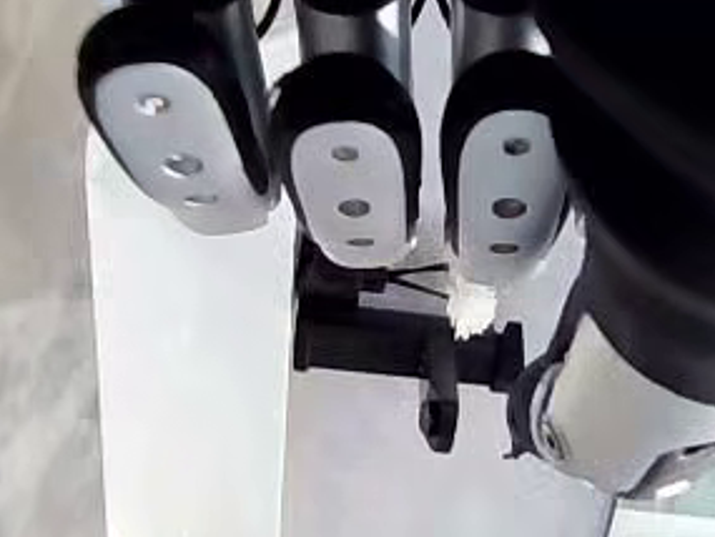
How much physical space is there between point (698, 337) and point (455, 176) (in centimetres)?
3.8

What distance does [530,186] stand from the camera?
99 mm

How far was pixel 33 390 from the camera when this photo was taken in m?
0.13

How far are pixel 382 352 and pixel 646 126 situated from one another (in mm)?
477

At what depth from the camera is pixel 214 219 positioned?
11.7 cm

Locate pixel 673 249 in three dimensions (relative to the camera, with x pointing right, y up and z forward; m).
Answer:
(0.029, 0.002, 0.066)

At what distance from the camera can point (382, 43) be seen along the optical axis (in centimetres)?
10.6

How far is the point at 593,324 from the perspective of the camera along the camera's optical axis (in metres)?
0.11

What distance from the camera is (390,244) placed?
118mm

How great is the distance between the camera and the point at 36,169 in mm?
127

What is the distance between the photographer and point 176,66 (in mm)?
86

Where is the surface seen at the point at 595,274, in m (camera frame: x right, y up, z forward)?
(0.028, -0.001, 0.084)

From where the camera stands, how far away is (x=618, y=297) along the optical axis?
82 millimetres

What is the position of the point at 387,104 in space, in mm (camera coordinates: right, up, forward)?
(4, 20, 95)

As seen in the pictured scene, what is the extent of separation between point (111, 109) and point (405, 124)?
3.5 cm
